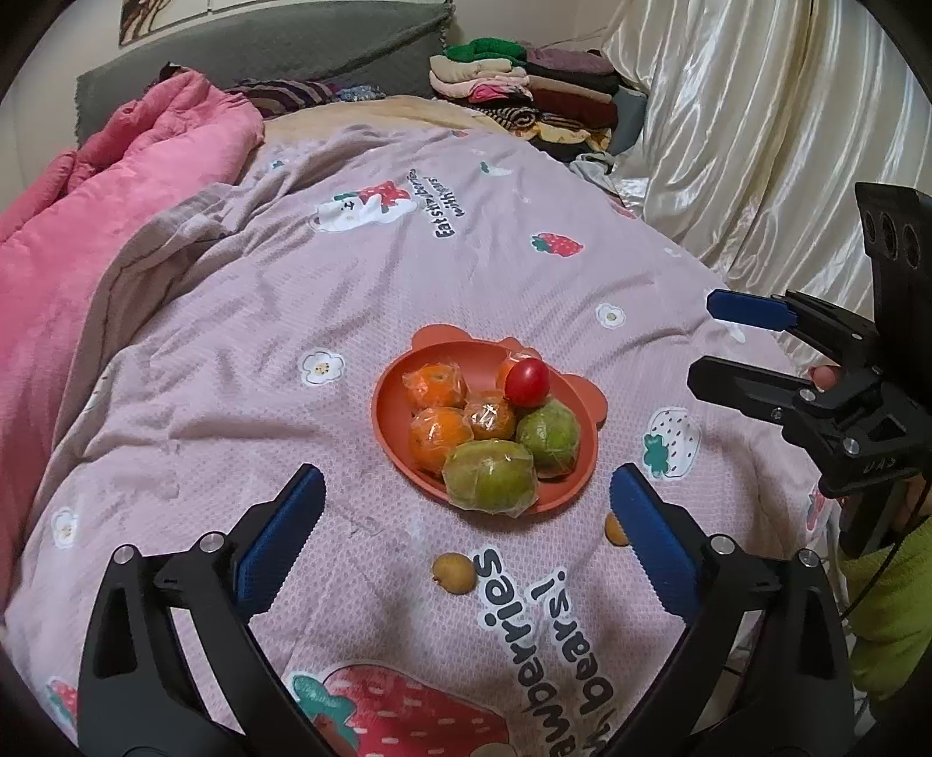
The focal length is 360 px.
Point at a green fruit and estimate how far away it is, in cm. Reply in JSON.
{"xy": [490, 477], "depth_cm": 17.4}
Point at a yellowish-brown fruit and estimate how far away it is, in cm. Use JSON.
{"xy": [454, 571], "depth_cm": 17.3}
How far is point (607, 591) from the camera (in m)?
0.183
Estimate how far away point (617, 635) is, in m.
0.161
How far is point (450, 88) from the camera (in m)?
1.341
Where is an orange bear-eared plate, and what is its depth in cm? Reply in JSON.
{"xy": [438, 343], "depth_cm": 27.6}
